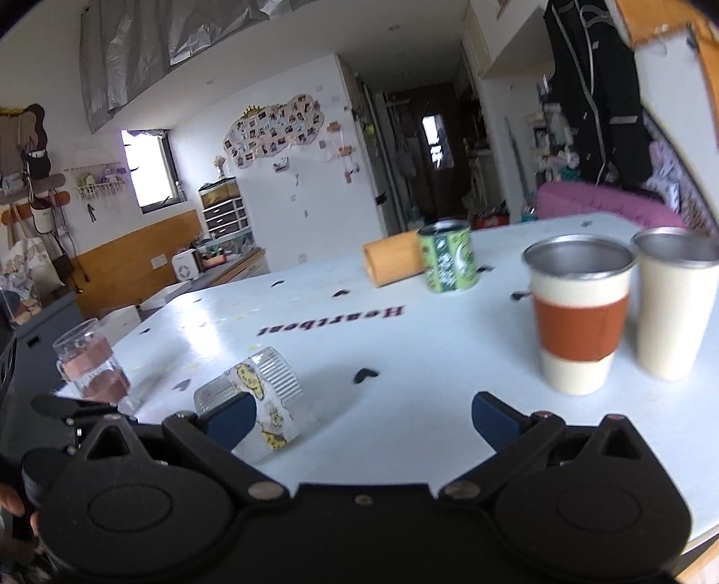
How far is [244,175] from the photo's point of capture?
2676 mm

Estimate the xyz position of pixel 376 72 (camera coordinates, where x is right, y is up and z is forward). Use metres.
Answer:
(0.094, 2.502, 2.847)

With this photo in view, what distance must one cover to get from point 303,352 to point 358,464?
205 millimetres

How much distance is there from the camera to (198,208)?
9.375 feet

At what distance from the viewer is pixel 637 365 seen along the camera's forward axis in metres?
0.22

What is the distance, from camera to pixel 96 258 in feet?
5.75

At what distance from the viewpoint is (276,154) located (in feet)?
8.41

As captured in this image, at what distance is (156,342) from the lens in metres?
0.59

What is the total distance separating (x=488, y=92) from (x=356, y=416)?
2632 mm

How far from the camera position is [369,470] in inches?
8.60

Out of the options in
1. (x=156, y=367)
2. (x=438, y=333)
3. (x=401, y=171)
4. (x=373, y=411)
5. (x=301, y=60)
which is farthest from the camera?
(x=401, y=171)

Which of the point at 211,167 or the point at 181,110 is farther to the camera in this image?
the point at 211,167

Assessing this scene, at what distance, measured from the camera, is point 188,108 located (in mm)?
2226

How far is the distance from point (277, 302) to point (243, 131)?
261.7 cm

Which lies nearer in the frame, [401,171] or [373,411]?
[373,411]

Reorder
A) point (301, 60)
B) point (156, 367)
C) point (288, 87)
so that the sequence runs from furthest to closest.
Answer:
point (288, 87)
point (301, 60)
point (156, 367)

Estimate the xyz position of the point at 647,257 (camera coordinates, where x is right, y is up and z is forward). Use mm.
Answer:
(195, 38, 171)

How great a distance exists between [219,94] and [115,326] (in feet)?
6.77

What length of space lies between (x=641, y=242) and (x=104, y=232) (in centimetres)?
272.7

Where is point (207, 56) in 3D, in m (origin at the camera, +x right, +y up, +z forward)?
(-0.998, 1.593, 1.456)

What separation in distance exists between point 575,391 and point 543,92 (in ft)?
5.68

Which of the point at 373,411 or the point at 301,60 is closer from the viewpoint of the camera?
the point at 373,411

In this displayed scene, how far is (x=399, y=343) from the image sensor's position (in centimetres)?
36.8
